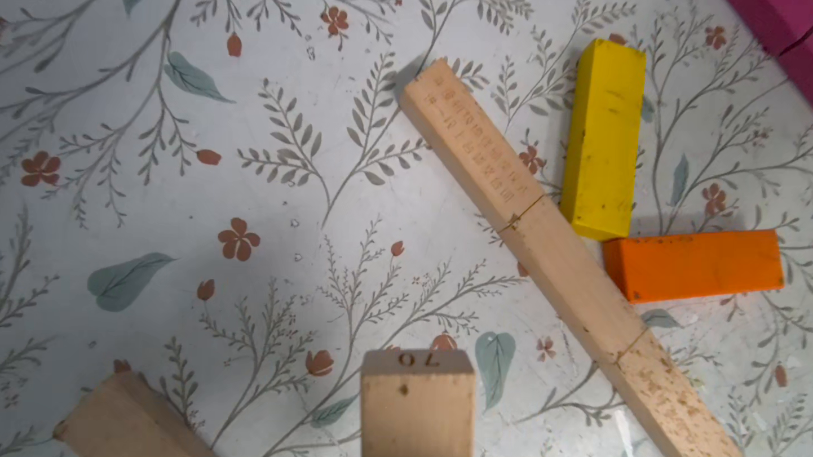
Question: Take the tan plank near (440, 107) as the reference point: in the frame, is the orange block near (726, 262) up or down from it?
Answer: Down

Question: Answer down or up: on screen, which way is the orange block near (726, 262) from the yellow block near (606, 117)?
Answer: Down

Question: Which way, left or right, should the tan plank near (440, 107) be dragged across the image to reach the yellow block near (606, 117)?
Answer: Right

Question: To reach the tan plank near (440, 107), does the orange block near (726, 262) need to go left or right, judging by the image?
Answer: Left

